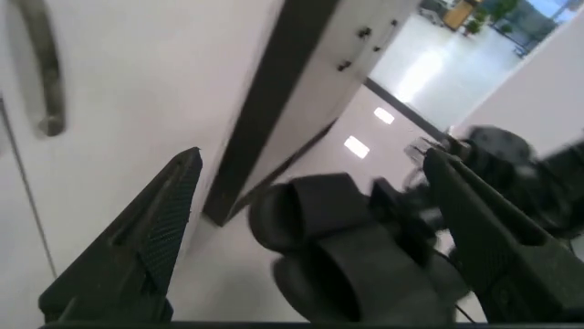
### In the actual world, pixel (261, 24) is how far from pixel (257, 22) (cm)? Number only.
1.1

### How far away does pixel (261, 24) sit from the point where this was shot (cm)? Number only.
35.9

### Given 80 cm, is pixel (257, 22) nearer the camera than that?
Yes

